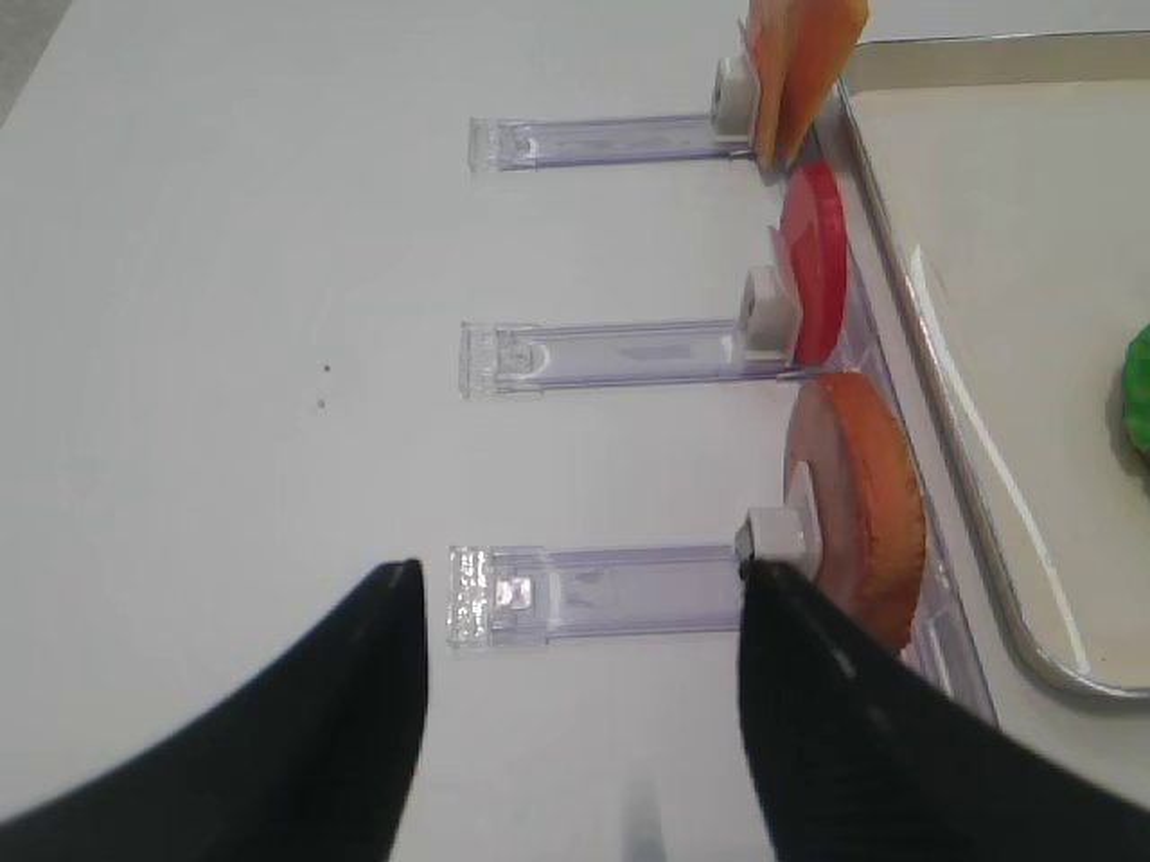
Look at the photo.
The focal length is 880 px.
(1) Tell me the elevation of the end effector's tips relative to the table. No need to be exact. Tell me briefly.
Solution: I'd estimate 0.20 m.
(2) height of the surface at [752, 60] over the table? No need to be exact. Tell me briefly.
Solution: It's 0.05 m up.
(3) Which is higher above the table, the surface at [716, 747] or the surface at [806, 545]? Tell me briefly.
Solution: It's the surface at [806, 545].
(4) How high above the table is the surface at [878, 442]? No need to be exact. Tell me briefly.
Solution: Its height is 0.10 m.
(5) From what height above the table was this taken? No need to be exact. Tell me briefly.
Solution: The camera is at 0.31 m.
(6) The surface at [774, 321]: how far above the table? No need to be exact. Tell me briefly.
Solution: It's 0.03 m up.
